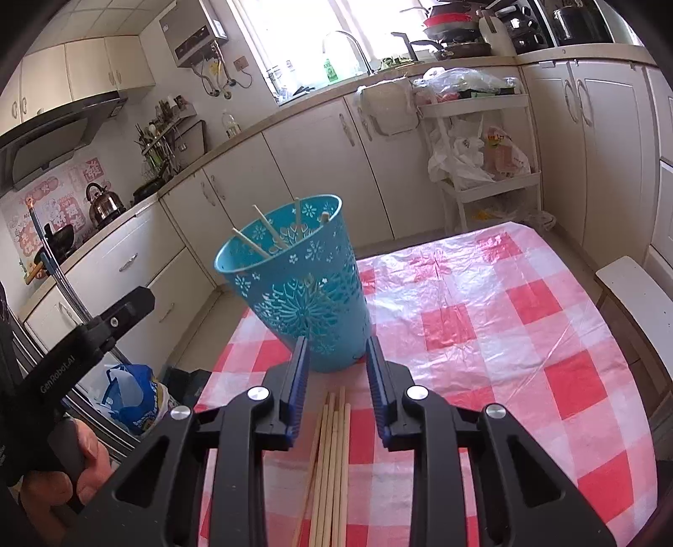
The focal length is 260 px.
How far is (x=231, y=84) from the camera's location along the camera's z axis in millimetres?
1176

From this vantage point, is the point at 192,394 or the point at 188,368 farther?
the point at 188,368

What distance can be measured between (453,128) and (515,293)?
0.64m

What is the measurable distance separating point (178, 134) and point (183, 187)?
2.082 feet

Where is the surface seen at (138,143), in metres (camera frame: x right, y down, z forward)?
(-1.478, -1.021, 1.275)

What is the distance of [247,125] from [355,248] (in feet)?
3.45

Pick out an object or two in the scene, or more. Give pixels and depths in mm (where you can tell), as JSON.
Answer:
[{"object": "basket", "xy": [303, 278], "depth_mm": 195}, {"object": "loose chopsticks", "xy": [332, 455], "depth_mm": 192}, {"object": "white seat", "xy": [635, 295]}]

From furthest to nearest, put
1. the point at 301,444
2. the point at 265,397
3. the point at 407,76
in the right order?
the point at 407,76 → the point at 301,444 → the point at 265,397

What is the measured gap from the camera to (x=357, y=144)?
2.991 feet

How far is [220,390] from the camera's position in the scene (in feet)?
0.99

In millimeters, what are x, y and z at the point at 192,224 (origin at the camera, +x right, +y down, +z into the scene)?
(-809, -315, 1249)

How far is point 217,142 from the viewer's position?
1391 mm

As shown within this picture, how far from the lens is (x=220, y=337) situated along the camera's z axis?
3.900ft

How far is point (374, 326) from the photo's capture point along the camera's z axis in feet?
1.01

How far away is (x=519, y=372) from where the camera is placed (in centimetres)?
18.2

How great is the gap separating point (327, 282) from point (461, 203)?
0.70 m

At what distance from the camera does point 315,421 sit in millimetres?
230

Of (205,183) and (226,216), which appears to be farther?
(226,216)
